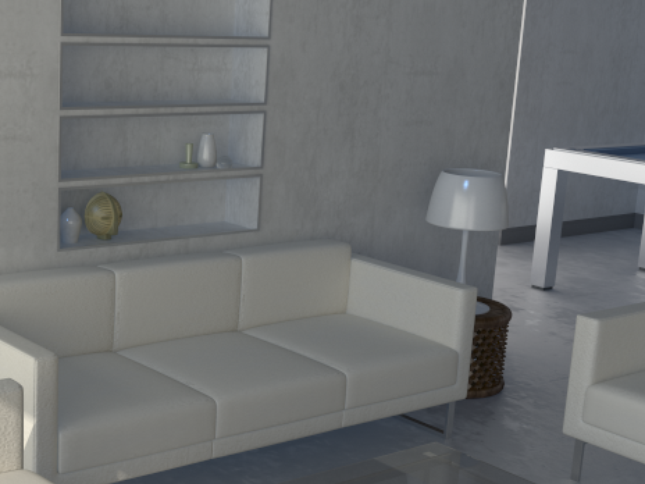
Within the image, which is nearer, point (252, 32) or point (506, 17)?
point (252, 32)

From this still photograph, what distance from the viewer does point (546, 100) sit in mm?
8681

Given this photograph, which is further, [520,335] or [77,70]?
[520,335]

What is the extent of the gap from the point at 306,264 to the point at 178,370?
3.02 feet

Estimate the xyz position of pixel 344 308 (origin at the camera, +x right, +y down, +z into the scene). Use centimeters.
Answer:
(9, 27, 506)

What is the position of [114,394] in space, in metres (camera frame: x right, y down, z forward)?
(-0.65, 0.48, 3.80)

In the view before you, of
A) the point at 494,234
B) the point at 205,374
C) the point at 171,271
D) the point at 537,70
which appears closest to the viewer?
the point at 205,374

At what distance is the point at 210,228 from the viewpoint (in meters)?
4.95

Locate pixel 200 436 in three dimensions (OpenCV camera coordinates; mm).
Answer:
(-385, 614, 3863)

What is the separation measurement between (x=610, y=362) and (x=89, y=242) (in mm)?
1920

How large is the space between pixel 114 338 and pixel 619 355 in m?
1.78

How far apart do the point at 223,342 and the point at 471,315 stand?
0.95 meters

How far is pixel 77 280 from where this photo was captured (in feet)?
13.6

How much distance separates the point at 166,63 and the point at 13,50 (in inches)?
31.8

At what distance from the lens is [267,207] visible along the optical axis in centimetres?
499

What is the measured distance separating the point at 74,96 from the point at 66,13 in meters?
0.30

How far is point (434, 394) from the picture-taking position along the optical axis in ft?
15.1

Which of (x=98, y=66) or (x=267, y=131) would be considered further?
(x=267, y=131)

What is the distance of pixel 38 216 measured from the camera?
4279 millimetres

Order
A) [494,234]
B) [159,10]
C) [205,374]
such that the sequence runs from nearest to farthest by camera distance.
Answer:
[205,374]
[159,10]
[494,234]

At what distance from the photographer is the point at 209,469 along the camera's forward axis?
425 cm

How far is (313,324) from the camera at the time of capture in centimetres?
479

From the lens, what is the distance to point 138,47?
468cm
